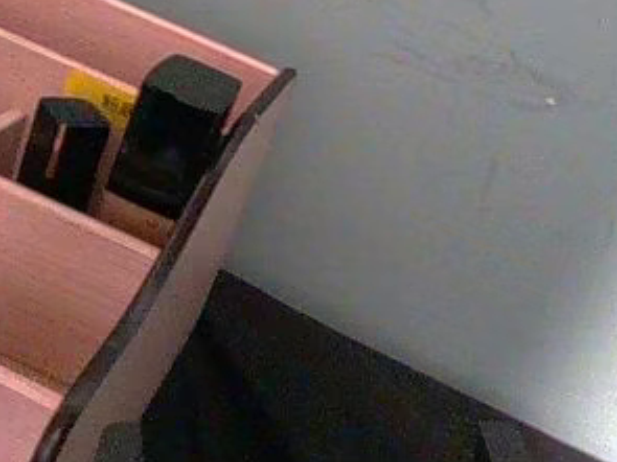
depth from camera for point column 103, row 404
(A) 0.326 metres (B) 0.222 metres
B
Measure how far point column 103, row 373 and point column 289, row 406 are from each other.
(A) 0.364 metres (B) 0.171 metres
B
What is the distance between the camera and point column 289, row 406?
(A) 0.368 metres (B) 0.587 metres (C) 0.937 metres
A
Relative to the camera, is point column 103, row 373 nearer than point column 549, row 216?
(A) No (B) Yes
B
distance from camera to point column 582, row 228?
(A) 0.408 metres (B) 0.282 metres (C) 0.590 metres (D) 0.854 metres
A
